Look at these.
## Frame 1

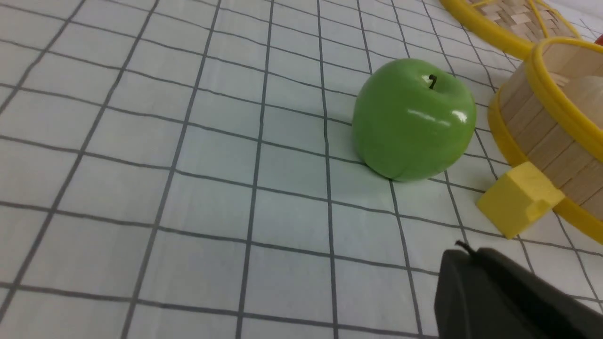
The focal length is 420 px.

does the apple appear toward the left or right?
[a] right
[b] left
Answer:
a
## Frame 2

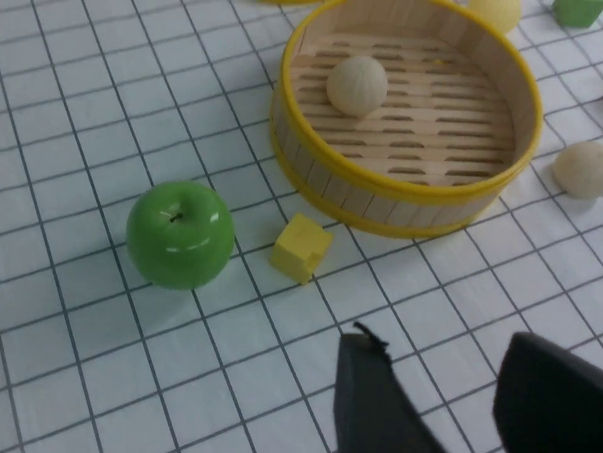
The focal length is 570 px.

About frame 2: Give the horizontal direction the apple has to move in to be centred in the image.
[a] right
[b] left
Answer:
a
